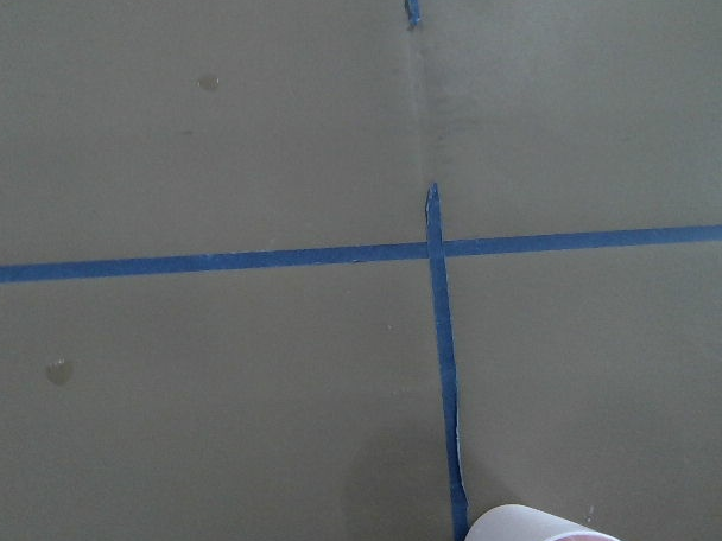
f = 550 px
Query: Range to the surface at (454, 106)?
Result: Approximately 349 millimetres
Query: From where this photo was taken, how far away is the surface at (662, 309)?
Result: Approximately 343 millimetres
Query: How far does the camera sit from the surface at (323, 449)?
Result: Approximately 310 millimetres
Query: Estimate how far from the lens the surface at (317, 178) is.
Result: Approximately 333 millimetres
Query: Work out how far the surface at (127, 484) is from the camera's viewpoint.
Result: Approximately 297 millimetres
